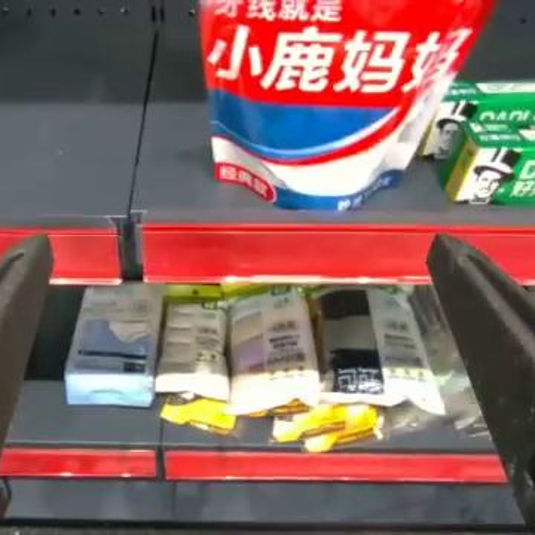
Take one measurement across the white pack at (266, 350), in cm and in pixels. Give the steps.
Physical span ≈ 12.0 cm
Edges: (229, 350), (315, 350)
Apparent span = 315 − 229 = 86 px
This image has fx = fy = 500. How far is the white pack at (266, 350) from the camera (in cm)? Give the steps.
Distance from the camera = focal length × physical span ÷ apparent span = 500 × 12.0 ÷ 86 = 69.8 cm
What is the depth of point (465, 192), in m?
0.308
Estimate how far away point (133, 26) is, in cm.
51.3
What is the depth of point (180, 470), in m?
0.668
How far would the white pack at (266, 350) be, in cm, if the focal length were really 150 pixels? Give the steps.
Distance from the camera = focal length × physical span ÷ apparent span = 150 × 12.0 ÷ 86 = 20.9 cm
